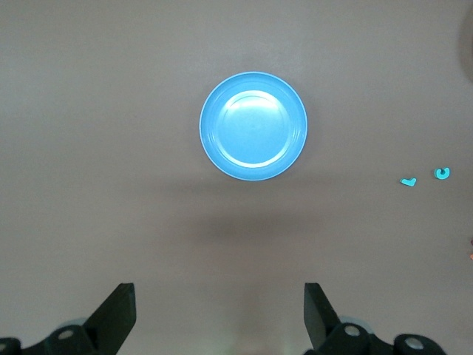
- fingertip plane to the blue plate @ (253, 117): 388 mm
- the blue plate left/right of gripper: right
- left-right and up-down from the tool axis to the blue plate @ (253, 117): 38 mm to the right, 146 mm up
